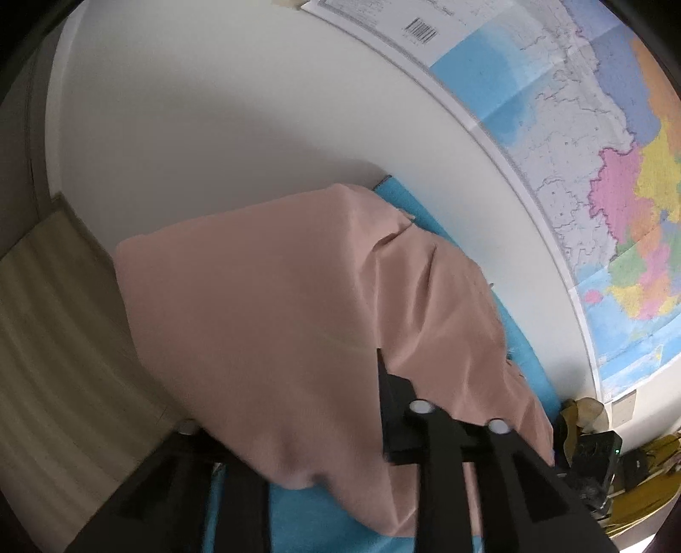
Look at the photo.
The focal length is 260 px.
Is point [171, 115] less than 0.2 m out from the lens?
no
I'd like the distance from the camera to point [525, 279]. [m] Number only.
0.269
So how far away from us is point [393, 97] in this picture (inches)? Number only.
7.7
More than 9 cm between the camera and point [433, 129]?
yes
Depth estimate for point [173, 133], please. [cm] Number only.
27.0
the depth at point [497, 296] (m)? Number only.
0.297
